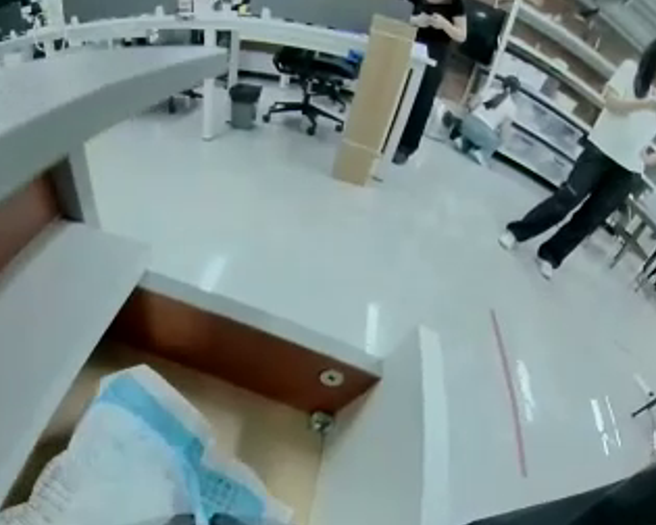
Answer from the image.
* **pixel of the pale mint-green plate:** pale mint-green plate not found
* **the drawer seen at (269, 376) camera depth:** 14.1 cm
